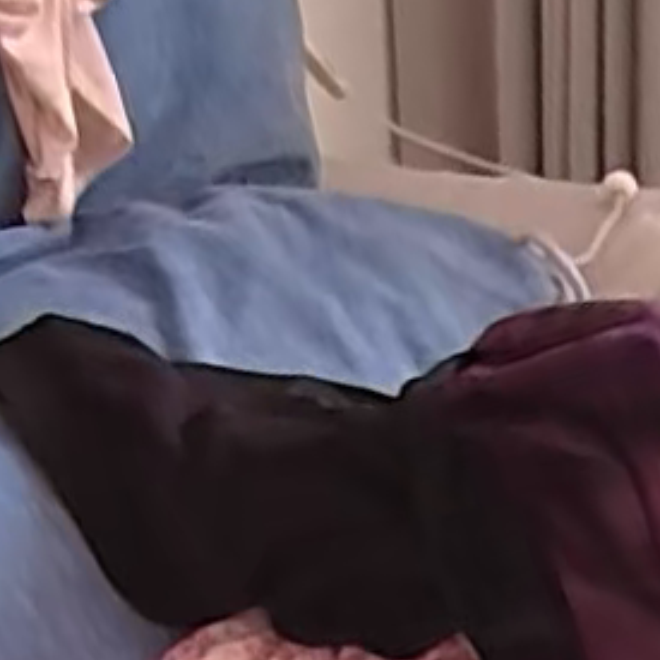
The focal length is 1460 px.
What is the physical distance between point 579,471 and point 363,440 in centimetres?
11.0

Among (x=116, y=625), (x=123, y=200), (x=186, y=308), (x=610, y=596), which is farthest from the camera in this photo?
(x=123, y=200)

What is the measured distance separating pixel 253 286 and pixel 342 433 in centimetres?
21.4

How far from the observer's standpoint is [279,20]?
1.114 metres

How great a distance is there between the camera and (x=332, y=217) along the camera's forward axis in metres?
1.032

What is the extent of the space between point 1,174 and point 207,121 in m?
0.185

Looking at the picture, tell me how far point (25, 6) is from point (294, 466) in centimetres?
36.8

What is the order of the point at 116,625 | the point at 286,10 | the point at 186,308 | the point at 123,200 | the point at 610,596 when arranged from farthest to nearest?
1. the point at 286,10
2. the point at 123,200
3. the point at 186,308
4. the point at 116,625
5. the point at 610,596

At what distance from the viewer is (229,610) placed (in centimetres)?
68.4

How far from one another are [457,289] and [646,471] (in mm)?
390

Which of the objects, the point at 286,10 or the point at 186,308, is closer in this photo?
the point at 186,308

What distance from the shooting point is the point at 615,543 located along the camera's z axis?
0.628 meters

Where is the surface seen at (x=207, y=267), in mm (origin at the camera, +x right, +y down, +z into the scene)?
(-76, -38, 906)

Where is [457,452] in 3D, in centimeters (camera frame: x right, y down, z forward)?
(5.7, 5.5, 66.0)

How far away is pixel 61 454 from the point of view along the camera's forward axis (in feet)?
2.369

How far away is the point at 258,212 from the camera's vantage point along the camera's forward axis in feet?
3.292

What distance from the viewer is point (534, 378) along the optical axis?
0.652 meters

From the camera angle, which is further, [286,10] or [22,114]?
[286,10]

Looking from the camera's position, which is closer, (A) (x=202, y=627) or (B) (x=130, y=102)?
(A) (x=202, y=627)

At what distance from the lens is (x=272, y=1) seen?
3.596 feet

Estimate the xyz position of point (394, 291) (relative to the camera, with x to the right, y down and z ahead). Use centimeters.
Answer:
(4.2, -2.5, 97.3)

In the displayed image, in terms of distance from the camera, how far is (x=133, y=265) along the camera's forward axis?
0.902 metres

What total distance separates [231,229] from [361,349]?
4.72 inches
